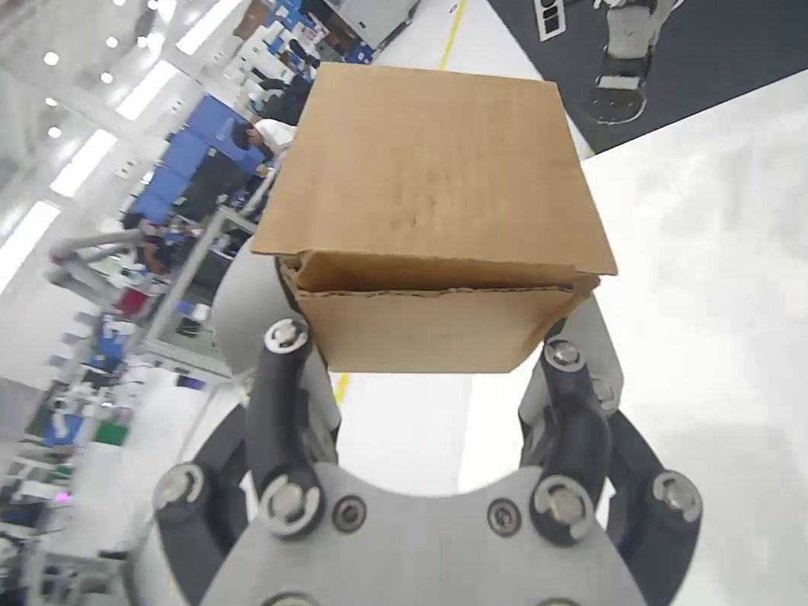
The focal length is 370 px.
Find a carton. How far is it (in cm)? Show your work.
Position in the image: (423, 219)
Edges: (263, 216), (602, 224)
Apparent size = sqrt((602 - 263)^2 + (224 - 216)^2) = 339 px
Physical size: about 8.0 cm
Depth = focal length * physical size / apparent size = 370 * 8.0 / 339 = 8.7 cm
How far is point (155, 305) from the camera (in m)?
2.63
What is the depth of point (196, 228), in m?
2.98
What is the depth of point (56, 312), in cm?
524.4
